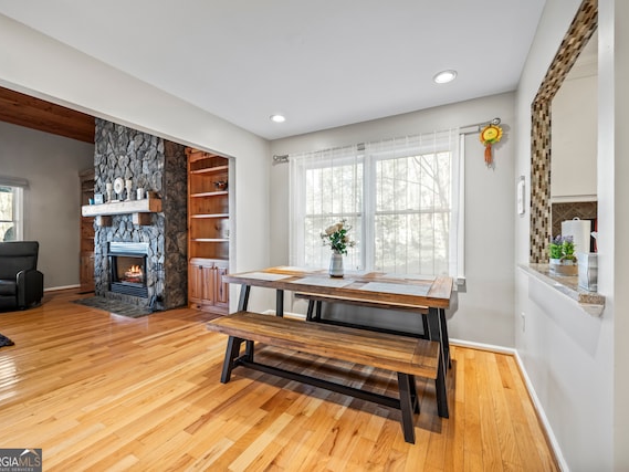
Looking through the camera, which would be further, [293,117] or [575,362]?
[293,117]

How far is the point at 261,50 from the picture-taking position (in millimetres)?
2026

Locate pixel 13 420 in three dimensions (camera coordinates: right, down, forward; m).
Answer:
(-1.81, 1.12, 1.73)

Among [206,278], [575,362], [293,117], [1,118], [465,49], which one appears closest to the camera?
[575,362]

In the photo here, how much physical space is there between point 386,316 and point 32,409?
2.86 meters

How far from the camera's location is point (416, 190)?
9.30 feet

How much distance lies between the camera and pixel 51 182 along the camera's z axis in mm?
5761

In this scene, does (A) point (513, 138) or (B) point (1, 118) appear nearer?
(A) point (513, 138)

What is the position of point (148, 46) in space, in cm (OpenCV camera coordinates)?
(-119, -137, 203)

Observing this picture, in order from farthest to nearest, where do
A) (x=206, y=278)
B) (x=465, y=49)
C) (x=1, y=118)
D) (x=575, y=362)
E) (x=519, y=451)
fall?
(x=1, y=118) > (x=206, y=278) > (x=465, y=49) > (x=519, y=451) > (x=575, y=362)

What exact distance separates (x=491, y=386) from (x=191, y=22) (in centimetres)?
328

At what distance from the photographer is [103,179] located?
197 inches

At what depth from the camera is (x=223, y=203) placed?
14.9ft

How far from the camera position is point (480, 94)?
2540 millimetres

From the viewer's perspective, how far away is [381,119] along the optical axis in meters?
3.12

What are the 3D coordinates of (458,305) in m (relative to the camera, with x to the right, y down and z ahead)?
(1.46, 0.71, 2.71)

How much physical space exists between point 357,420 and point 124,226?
15.8 ft

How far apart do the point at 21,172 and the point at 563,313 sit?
8.01 metres

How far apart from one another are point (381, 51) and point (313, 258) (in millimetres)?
2313

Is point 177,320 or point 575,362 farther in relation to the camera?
point 177,320

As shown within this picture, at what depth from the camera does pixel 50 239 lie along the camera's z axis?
5.73 meters

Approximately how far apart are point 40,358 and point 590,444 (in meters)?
3.85

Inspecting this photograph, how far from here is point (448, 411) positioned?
1707mm
